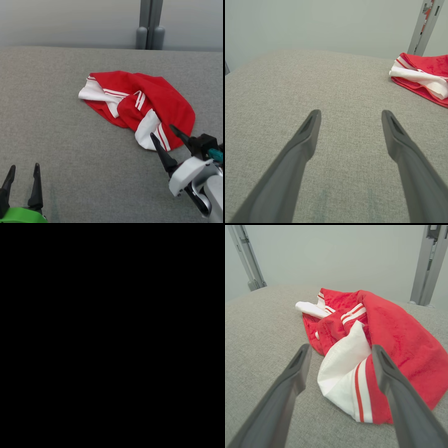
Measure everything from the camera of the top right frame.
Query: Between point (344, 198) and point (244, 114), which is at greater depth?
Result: point (244, 114)
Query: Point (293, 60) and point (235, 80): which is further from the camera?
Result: point (293, 60)
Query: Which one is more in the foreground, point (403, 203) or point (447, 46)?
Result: point (403, 203)
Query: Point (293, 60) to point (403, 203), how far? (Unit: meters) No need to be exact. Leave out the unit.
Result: 0.36
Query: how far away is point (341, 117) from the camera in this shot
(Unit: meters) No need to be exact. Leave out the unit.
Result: 0.23
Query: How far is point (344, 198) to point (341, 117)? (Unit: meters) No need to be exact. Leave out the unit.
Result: 0.11
